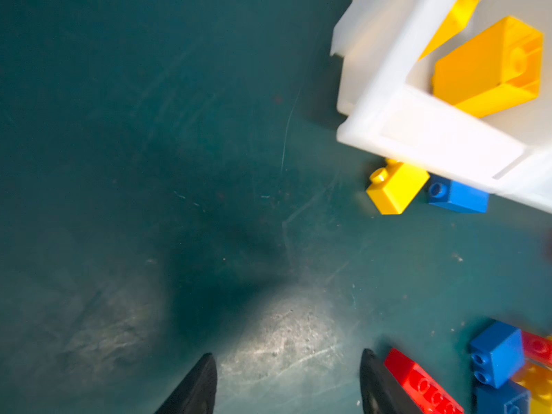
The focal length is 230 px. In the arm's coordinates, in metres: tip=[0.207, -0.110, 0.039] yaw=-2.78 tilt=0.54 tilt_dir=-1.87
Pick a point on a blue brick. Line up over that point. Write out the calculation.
Blue brick: at (496, 347)
Spot straight below the gripper: (265, 321)
Offset right in the picture ≈ 0.176 m
Offset up in the picture ≈ -0.042 m
Picture right, in the arm's axes = (cos(yaw), sin(yaw)) = (cos(-2.78), sin(-2.78)) = (-0.935, -0.354)
Picture up, in the arm's axes = (-sin(yaw), cos(yaw)) = (0.354, -0.935)
Move = offset right × picture right + offset up × picture up = 0.176 × (-0.935, -0.354) + (-0.042) × (0.354, -0.935) = (-0.179, -0.023) m
Goal = tip + move = (0.207, -0.110) + (-0.179, -0.023) = (0.028, -0.133) m
Distance to move = √((-0.179)² + (-0.023)²) = 0.180 m
Lined up before moving (within 0.02 m)? 0.180 ≥ 0.02, so no
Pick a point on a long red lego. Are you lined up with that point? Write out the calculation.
Long red lego: at (543, 350)
Spot straight below the gripper: (265, 321)
Offset right in the picture ≈ 0.212 m
Offset up in the picture ≈ -0.045 m
Picture right, in the arm's axes = (cos(yaw), sin(yaw)) = (cos(-2.78), sin(-2.78)) = (-0.935, -0.354)
Picture up, in the arm's axes = (-sin(yaw), cos(yaw)) = (0.354, -0.935)
Move = offset right × picture right + offset up × picture up = 0.212 × (-0.935, -0.354) + (-0.045) × (0.354, -0.935) = (-0.214, -0.033) m
Goal = tip + move = (0.207, -0.110) + (-0.214, -0.033) = (-0.007, -0.143) m
Distance to move = √((-0.214)² + (-0.033)²) = 0.217 m
Lined up (within 0.02 m)? 0.217 ≥ 0.02, so no
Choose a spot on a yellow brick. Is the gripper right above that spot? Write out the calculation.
Yellow brick: at (398, 181)
Spot straight below the gripper: (265, 321)
Offset right in the picture ≈ 0.073 m
Offset up in the picture ≈ 0.070 m
Picture right, in the arm's axes = (cos(yaw), sin(yaw)) = (cos(-2.78), sin(-2.78)) = (-0.935, -0.354)
Picture up, in the arm's axes = (-sin(yaw), cos(yaw)) = (0.354, -0.935)
Move = offset right × picture right + offset up × picture up = 0.073 × (-0.935, -0.354) + 0.070 × (0.354, -0.935) = (-0.043, -0.091) m
Goal = tip + move = (0.207, -0.110) + (-0.043, -0.091) = (0.164, -0.201) m
Distance to move = √((-0.043)² + (-0.091)²) = 0.101 m
Lined up (within 0.02 m)? 0.101 ≥ 0.02, so no
